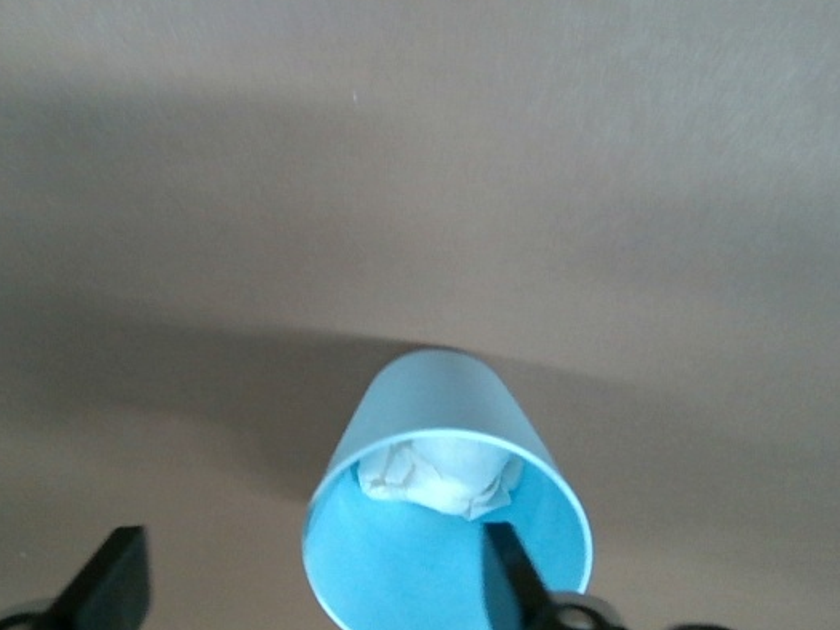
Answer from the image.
In image space, the end effector points at the blue cup near x=444, y=581 after moving down.
Relative to the gripper, the blue cup near x=444, y=581 is on the right.
The blue cup near x=444, y=581 lies at roughly 0.197 meters from the camera.
